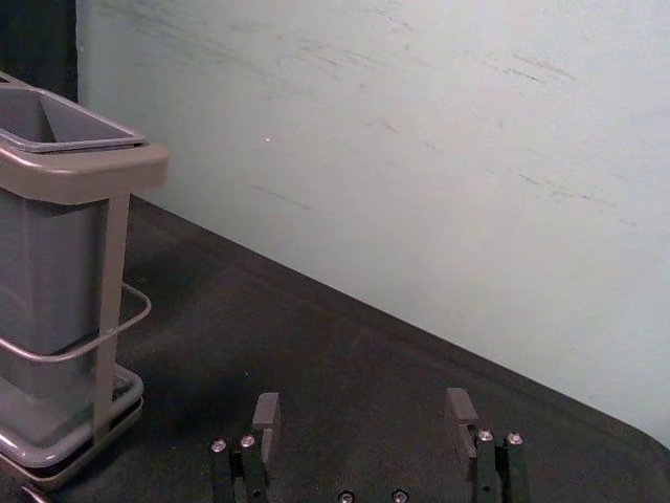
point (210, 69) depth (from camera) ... 27.9 inches
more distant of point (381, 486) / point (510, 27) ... point (510, 27)
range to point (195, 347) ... 12.0 inches
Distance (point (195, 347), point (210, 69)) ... 22.4 inches
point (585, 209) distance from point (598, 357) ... 10.1 inches
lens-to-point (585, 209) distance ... 23.8 inches
